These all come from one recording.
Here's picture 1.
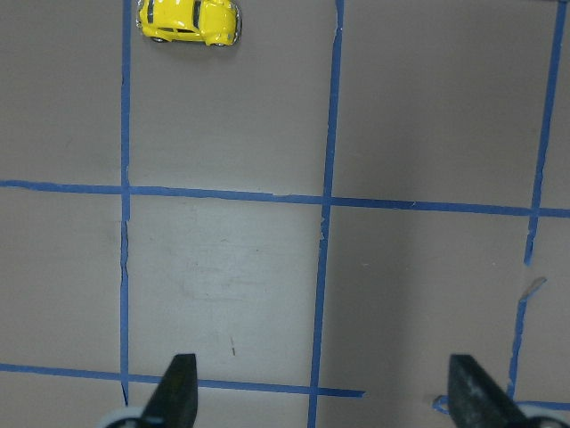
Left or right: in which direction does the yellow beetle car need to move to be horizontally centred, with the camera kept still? right
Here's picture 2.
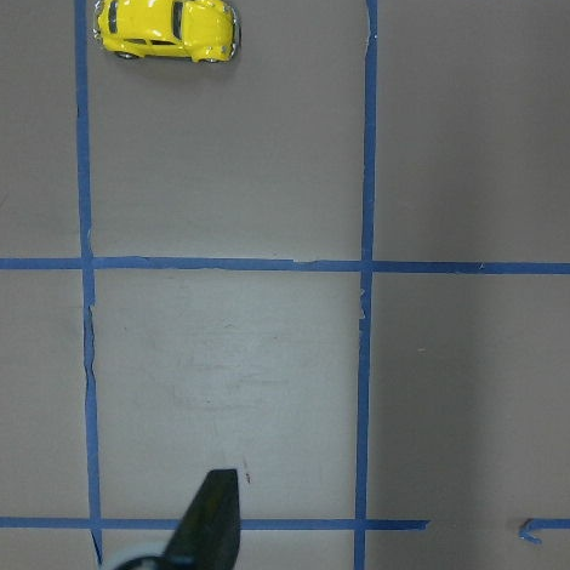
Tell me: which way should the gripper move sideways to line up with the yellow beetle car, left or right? left
